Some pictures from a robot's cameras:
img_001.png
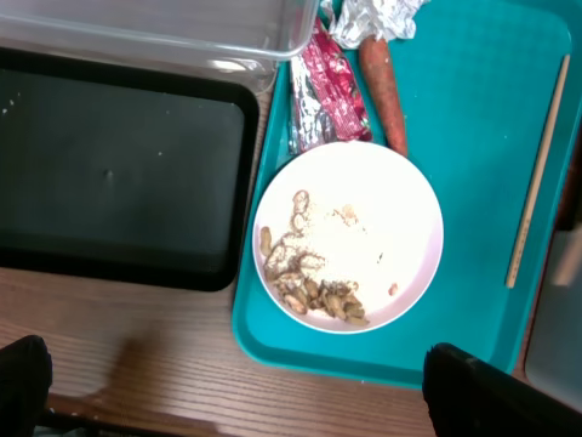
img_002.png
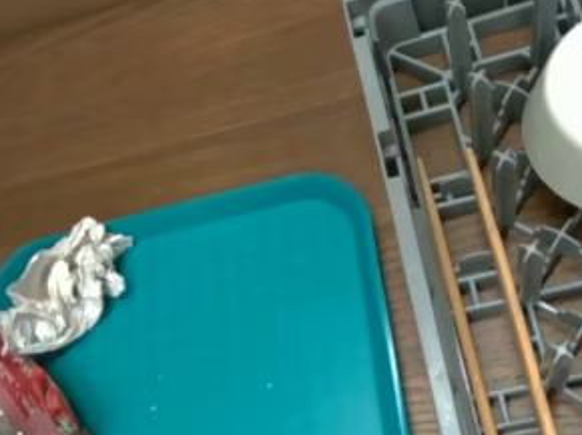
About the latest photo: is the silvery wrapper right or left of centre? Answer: left
